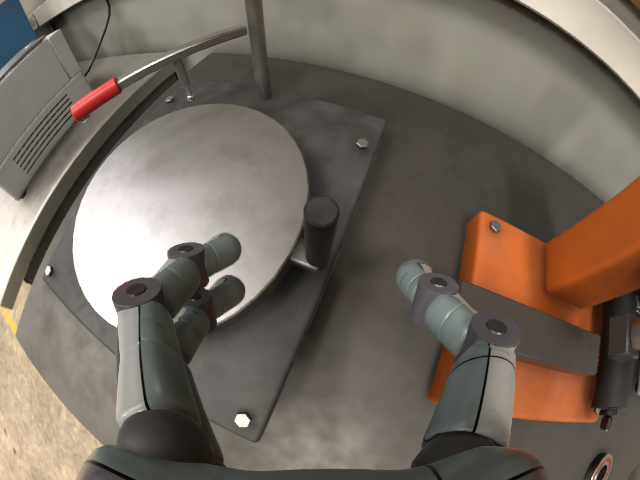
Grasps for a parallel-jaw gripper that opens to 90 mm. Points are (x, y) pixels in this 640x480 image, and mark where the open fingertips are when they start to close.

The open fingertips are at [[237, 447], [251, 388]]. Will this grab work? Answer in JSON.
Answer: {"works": true}

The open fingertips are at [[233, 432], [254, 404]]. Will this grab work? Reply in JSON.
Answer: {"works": true}

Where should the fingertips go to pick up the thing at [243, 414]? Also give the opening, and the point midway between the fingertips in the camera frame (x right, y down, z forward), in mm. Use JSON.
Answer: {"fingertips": [[228, 404], [260, 432]], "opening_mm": 37, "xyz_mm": [-66, 155, 187]}

